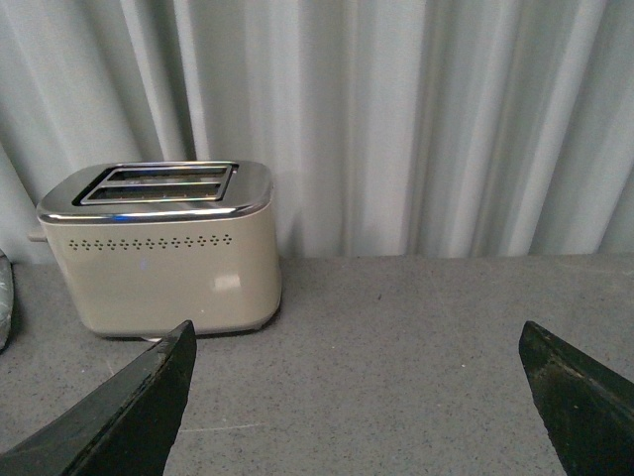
(1) From where this photo was taken, how far away is the pale grey curtain at pixel (396,119)?
Solution: 54.2 cm
(2) Estimate depth: pixel (474,386).
Solution: 42.3 cm
(3) How far apart are pixel (25,430) and the pale grey curtain at pixel (396,119) in real space, point to point?
Solution: 55.7 cm
(4) Is pixel (154,353) more remote from the camera than pixel (25,430)?
Solution: no
(5) Which sits in front relative to the camera, pixel (436,52) or pixel (180,187)?
Solution: pixel (180,187)
